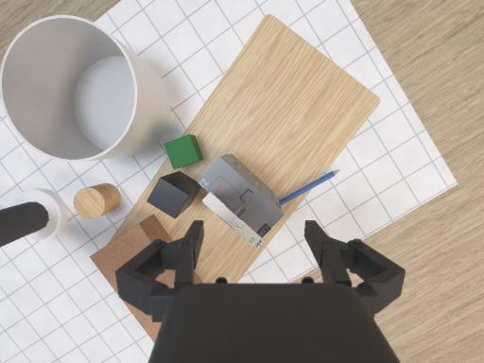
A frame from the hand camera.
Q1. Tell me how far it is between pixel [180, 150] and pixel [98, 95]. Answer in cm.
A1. 16.8 cm

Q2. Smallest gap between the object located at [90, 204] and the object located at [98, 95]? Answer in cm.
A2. 4.9 cm

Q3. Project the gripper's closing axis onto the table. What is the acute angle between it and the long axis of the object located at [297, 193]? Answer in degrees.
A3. 30 degrees

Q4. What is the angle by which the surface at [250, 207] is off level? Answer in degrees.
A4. 0 degrees

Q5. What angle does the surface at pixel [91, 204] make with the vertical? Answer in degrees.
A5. 90 degrees

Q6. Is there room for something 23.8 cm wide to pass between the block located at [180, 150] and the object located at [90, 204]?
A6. No

